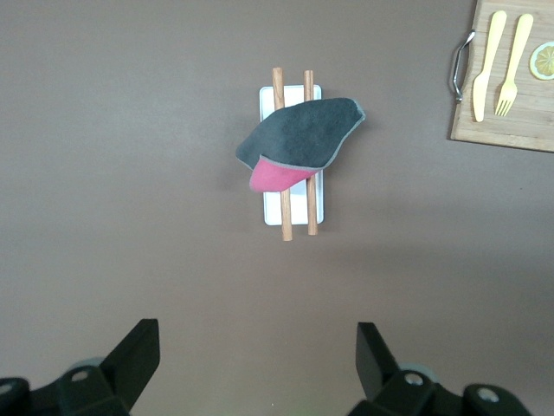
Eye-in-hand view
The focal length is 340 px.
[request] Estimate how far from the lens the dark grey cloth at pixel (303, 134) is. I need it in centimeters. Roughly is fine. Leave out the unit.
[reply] 47
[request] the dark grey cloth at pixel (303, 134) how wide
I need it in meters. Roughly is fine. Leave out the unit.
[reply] 0.09
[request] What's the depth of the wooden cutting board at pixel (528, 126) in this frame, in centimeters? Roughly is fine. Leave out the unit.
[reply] 57
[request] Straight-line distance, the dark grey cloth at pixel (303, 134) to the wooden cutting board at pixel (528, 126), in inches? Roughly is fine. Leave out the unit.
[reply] 16
